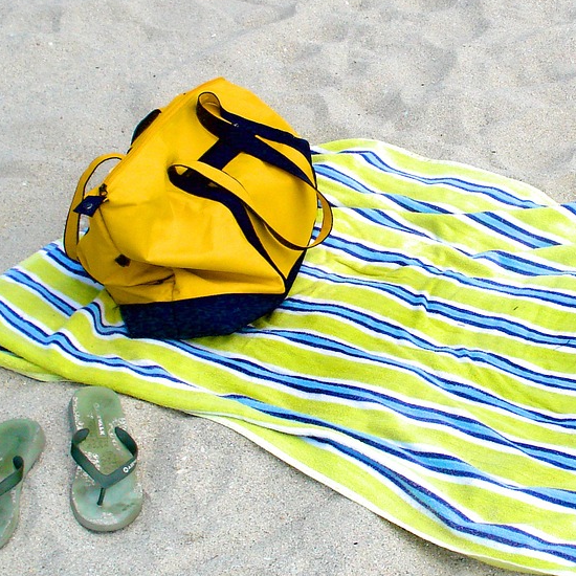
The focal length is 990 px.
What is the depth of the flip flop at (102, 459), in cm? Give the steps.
Endpoints: (104, 387), (105, 532)
Actual span ≈ 28.4 cm
Apparent span = √((105 - 104)² + (532 - 387)²) = 145 px
Depth = focal length · actual span / apparent span = 990 · 28.4 / 145 = 193.9 cm
